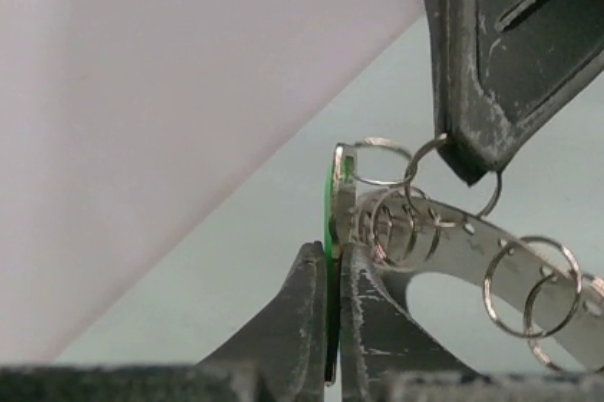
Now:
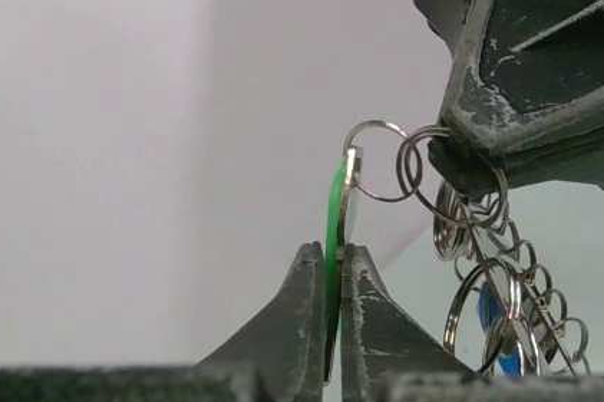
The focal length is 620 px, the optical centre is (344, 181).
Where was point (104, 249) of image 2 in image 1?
out of view
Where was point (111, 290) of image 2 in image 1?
out of view
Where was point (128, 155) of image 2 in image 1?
out of view
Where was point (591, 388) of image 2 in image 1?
on the gripper
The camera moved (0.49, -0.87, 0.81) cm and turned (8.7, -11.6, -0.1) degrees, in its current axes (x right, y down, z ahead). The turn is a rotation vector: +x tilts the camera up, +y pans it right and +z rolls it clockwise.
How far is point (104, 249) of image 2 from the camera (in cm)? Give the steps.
Match in image 1: out of view, so can't triangulate
Depth ≈ 65.1 cm
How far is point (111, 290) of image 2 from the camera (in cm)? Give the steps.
Match in image 1: out of view, so can't triangulate
Depth ≈ 65.6 cm
